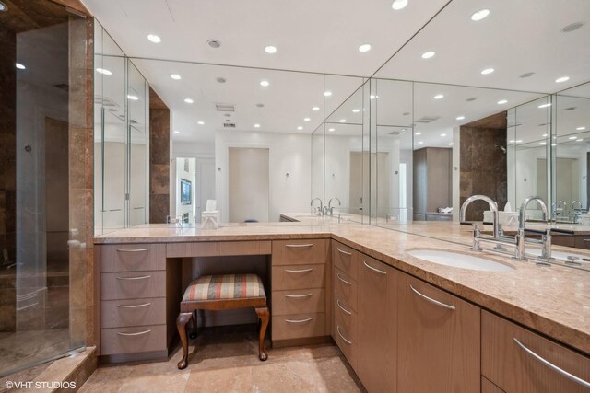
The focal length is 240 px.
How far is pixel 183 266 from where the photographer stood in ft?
7.46

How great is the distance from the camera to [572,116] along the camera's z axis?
37.9 inches

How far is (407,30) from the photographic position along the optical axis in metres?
1.86

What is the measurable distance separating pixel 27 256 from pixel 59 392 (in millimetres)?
1501

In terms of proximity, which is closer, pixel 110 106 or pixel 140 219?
pixel 110 106

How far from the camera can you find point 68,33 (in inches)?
70.1

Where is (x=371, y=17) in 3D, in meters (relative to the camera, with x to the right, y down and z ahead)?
(0.54, -1.27, 1.73)

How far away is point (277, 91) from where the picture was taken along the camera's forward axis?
109 inches

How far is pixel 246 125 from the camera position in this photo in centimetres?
297

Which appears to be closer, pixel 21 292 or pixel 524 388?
pixel 524 388

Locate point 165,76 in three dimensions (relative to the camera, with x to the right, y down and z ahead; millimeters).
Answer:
(-1316, -1218, 2484)

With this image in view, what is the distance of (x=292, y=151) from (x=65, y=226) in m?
2.50

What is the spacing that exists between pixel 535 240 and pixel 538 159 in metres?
0.38

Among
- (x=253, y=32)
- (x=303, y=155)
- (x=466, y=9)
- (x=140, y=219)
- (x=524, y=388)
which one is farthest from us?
(x=303, y=155)

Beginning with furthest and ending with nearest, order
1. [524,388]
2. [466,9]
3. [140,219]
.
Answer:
[140,219] > [466,9] > [524,388]

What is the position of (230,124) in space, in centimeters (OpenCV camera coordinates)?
(-76, -84, 287)

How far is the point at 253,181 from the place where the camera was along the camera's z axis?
295cm

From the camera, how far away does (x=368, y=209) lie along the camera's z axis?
2830 mm

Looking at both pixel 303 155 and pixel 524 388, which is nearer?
pixel 524 388

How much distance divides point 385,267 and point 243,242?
3.64ft

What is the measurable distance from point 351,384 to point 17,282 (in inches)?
115

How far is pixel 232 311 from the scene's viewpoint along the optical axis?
2387mm

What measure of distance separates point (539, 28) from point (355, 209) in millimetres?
2120
